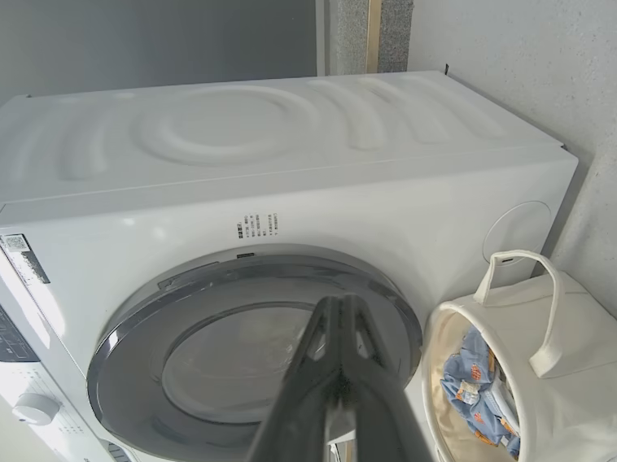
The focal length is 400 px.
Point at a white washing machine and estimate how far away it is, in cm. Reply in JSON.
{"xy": [121, 244], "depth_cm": 39.4}
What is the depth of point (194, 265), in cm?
41.6
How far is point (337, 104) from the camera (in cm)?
55.4
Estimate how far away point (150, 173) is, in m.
0.421
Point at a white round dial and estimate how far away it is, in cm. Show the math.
Position in the image: (35, 409)
Edge pixels: (16, 403), (54, 415)
Span in pixels = √((54 - 16)² + (415 - 403)²) = 40 px
Real span ≈ 4.9 cm
Depth = focal length · real span / span in pixels = 400 · 4.9 / 40 = 49.0 cm
